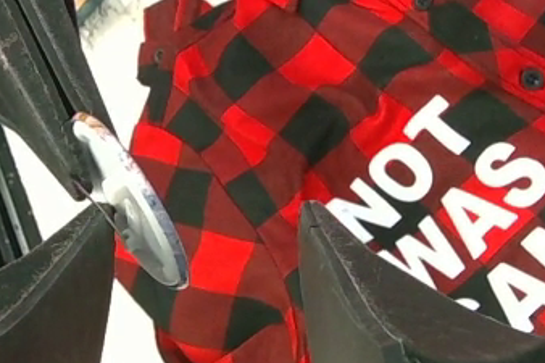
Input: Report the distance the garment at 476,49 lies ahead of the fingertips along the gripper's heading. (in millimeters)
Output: ~177 millimeters.
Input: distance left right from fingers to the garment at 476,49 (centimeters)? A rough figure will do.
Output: Right by 14 centimeters.
